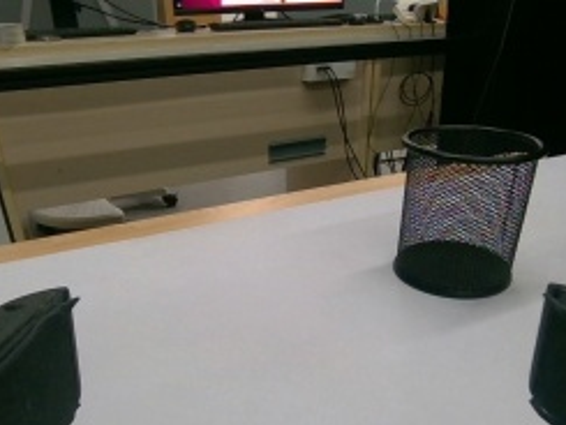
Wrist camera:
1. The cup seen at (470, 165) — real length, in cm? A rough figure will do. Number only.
12
